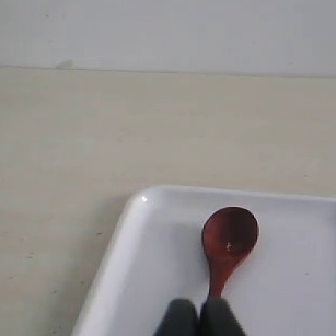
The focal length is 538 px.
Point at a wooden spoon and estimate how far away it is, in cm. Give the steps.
Position in the image: (228, 239)
Opposite edges: (202, 235), (241, 262)
Span in pixels = sqrt((241 - 202)^2 + (262 - 235)^2) = 47 px
True span ≈ 3.4 cm
Distance = focal length * true span / span in pixels = 538 * 3.4 / 47 = 38.9 cm
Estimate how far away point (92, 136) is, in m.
0.532
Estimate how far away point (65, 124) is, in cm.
55.1
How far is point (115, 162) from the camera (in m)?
0.494
